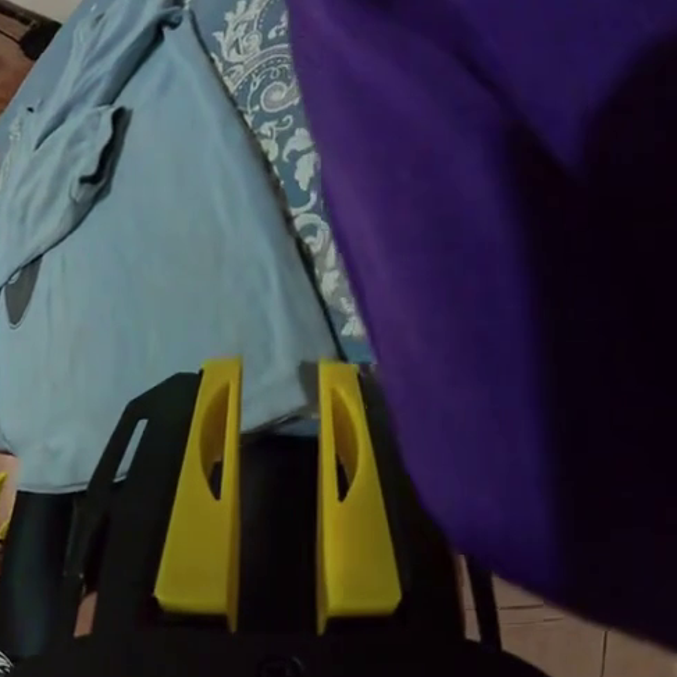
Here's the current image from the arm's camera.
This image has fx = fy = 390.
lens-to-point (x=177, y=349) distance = 320 millimeters
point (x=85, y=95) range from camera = 493 millimeters
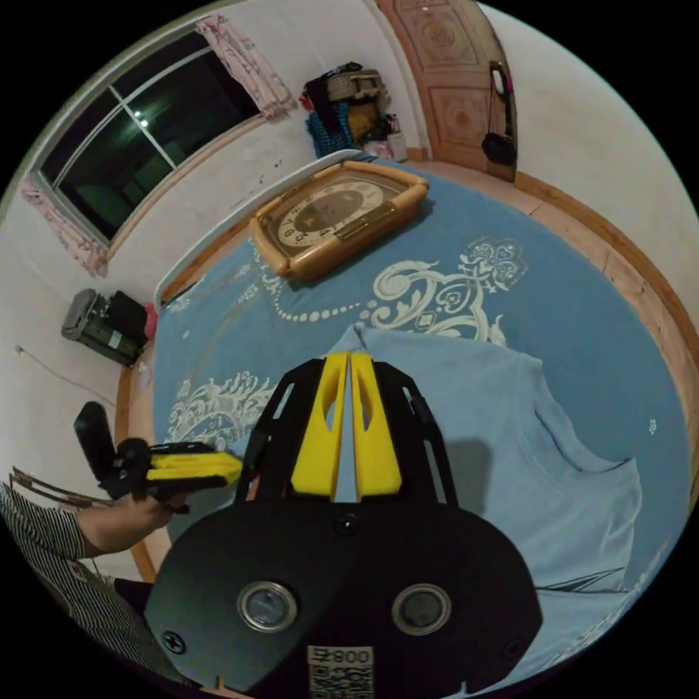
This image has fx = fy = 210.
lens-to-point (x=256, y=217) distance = 538 millimeters
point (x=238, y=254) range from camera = 595 millimeters
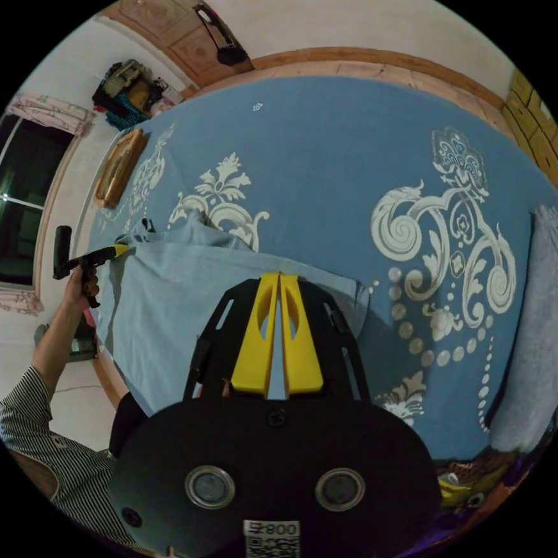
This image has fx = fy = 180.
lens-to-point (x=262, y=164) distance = 281 millimeters
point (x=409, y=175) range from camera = 193 millimeters
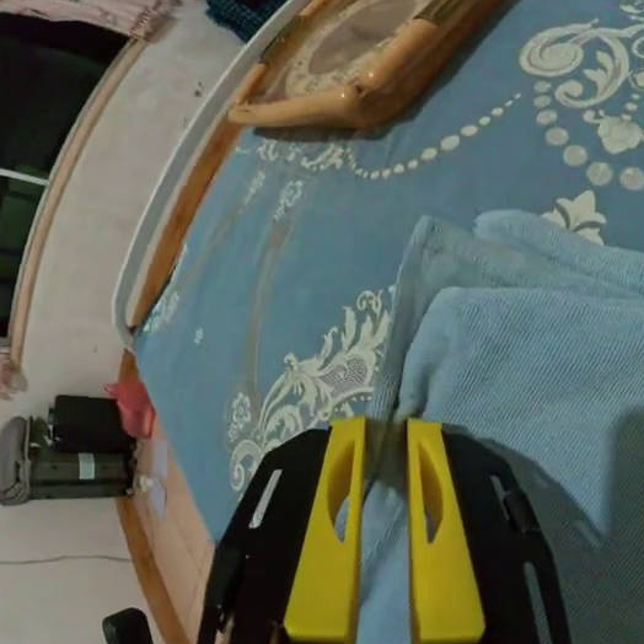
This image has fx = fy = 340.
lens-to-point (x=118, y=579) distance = 1778 millimeters
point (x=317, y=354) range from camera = 337 millimeters
